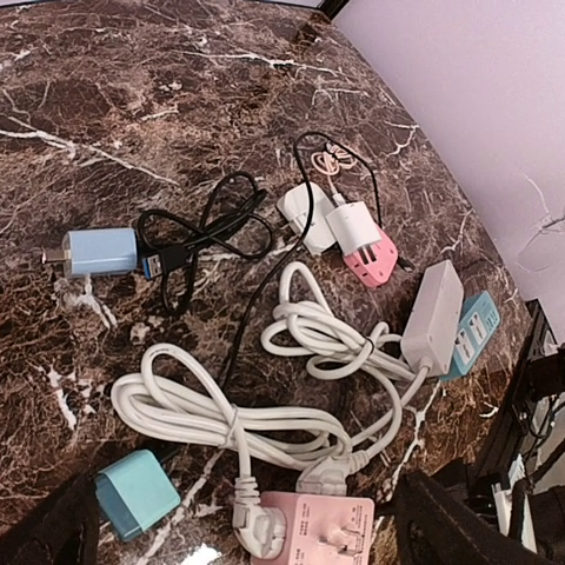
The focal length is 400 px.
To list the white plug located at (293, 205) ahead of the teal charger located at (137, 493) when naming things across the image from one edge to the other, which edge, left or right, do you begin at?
Right
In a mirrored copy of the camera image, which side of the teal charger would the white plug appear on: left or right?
Left
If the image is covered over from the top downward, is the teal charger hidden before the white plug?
No
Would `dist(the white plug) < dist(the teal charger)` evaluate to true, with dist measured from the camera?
No
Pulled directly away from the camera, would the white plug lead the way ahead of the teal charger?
Yes
